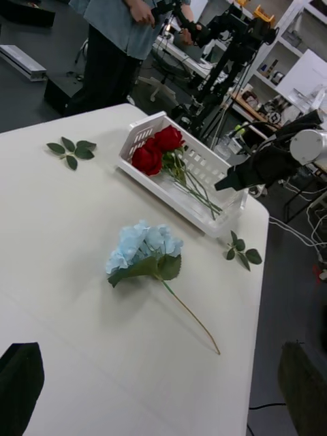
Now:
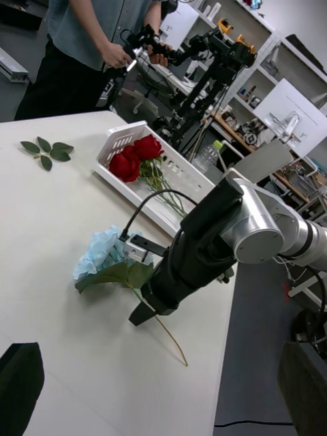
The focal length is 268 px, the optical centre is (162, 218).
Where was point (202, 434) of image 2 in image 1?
[237, 418]
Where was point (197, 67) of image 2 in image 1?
[213, 46]
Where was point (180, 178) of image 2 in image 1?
[203, 167]
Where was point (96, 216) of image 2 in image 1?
[123, 212]
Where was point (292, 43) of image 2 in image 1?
[318, 9]
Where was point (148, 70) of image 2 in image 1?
[163, 55]
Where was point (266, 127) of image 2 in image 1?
[290, 104]
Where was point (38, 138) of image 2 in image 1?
[62, 138]
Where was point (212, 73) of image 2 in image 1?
[231, 53]
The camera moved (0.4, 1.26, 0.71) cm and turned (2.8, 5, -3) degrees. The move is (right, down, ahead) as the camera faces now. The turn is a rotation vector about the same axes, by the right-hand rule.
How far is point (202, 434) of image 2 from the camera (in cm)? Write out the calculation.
Match in image 1: (237, 418)
Lens distortion: too large to triangulate
Estimated depth: about 41.9 cm
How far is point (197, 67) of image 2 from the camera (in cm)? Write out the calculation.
Match in image 1: (213, 46)
Lens distortion: small
With the camera's turn undone = (213, 46) rotated by (-2.8, -5, 3) degrees = (196, 68)
Disparity in x = 196 - 197 = -1 px, too small to triangulate
Estimated depth: about 329.6 cm
